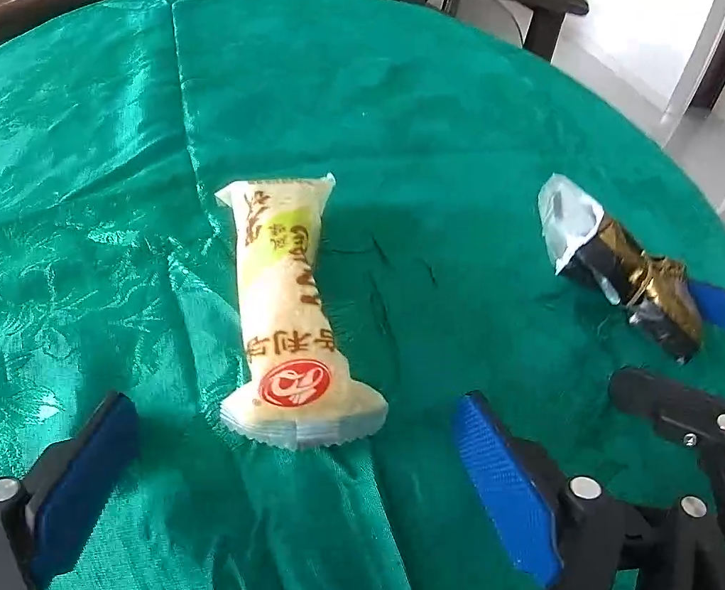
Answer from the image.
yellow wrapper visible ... yes
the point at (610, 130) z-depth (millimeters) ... 279
